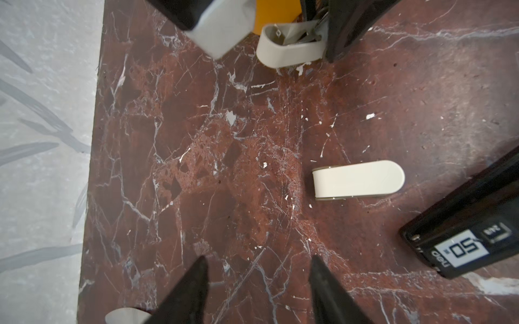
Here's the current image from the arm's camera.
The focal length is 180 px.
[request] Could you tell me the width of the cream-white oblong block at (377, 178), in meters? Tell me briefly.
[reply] To fit around the cream-white oblong block at (377, 178), the fingers should spread 0.022 meters.
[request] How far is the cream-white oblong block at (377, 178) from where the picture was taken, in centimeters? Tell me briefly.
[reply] The distance between the lens and the cream-white oblong block at (377, 178) is 12.8 centimeters.
